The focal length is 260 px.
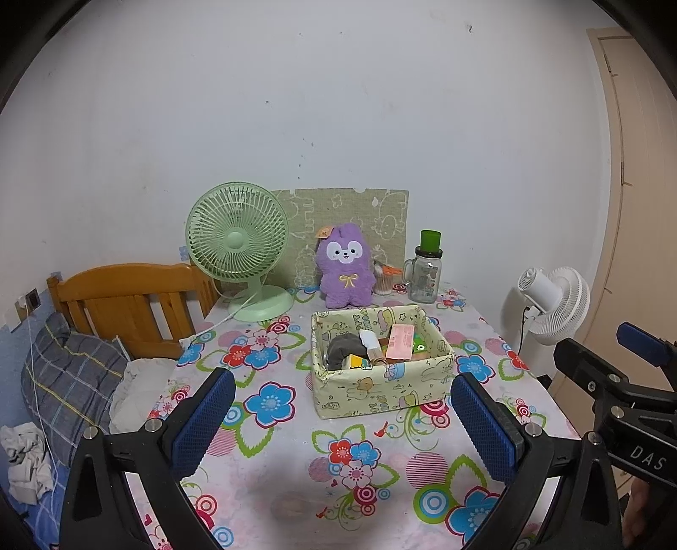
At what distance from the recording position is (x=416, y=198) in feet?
2.248

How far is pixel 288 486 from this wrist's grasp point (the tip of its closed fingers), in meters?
0.243

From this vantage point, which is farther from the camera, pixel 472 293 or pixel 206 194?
pixel 472 293

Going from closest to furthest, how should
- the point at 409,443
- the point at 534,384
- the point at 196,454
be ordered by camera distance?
the point at 196,454
the point at 409,443
the point at 534,384

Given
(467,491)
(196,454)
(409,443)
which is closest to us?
(196,454)

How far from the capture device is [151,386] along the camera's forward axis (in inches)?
18.62

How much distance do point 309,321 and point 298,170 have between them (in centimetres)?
39.5

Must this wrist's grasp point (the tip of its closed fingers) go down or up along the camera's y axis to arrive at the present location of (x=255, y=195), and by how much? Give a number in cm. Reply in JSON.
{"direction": "up", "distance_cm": 22.7}

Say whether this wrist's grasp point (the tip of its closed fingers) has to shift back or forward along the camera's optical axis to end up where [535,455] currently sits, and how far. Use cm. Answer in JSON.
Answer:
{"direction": "back", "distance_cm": 8.1}

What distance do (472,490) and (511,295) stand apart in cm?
84.2

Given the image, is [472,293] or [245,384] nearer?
[245,384]

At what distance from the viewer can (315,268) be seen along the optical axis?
75.4cm

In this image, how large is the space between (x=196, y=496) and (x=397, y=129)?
2.854ft

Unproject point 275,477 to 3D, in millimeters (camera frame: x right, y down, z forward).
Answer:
(-83, 229, 263)

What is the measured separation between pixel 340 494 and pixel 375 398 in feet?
0.462

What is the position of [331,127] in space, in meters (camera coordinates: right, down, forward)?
(-0.026, -0.444, 0.580)

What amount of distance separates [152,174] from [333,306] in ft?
2.226

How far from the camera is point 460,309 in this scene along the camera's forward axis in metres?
0.643

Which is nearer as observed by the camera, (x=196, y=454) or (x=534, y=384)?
(x=196, y=454)

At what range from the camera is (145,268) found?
0.654 meters

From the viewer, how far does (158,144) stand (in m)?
0.527

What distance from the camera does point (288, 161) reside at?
0.614m

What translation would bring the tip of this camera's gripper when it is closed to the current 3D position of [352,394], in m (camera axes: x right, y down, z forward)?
(0.015, 0.094, 0.193)

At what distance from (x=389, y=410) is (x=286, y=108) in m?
0.726

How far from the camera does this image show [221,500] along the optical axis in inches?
8.63

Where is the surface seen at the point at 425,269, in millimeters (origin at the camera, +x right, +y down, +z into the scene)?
(213, -68, 637)

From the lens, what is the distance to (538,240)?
0.765m
